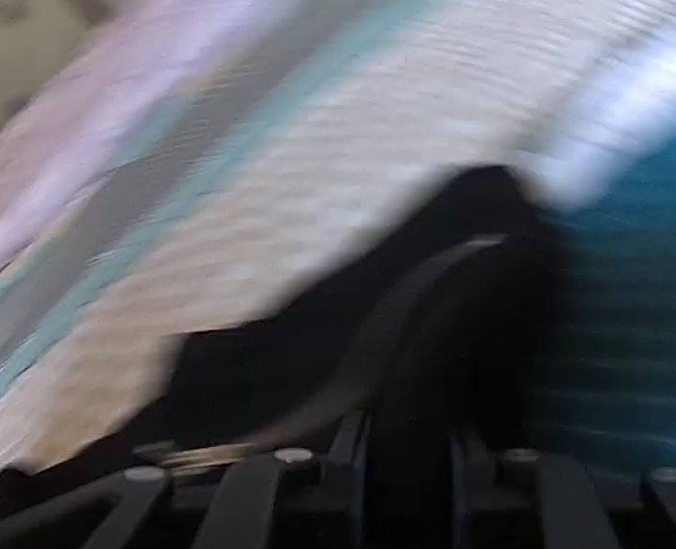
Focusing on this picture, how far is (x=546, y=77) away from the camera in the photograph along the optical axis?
330mm

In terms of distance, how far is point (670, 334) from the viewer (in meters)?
0.18

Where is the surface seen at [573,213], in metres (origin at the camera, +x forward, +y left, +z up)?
(0.247, -0.088, 0.023)

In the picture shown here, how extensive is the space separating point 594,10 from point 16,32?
7.918ft

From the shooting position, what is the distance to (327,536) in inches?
3.44

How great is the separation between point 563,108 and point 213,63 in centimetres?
77.0

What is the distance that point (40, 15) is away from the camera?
2187 millimetres

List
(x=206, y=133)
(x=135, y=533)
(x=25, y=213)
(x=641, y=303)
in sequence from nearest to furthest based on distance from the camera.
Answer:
(x=135, y=533) < (x=641, y=303) < (x=206, y=133) < (x=25, y=213)

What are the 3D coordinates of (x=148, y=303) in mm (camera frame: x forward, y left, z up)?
(522, 148, -22)

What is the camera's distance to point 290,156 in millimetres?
510

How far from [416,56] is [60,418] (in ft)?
1.27

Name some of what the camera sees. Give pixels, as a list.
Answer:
- pants (474,265)

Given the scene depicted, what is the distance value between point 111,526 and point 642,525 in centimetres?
6.6

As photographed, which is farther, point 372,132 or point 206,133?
point 206,133

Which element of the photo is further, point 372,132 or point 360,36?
point 360,36

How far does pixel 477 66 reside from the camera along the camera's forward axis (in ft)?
1.29

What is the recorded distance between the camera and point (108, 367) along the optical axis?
0.50 m

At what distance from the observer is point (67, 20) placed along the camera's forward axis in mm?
2219
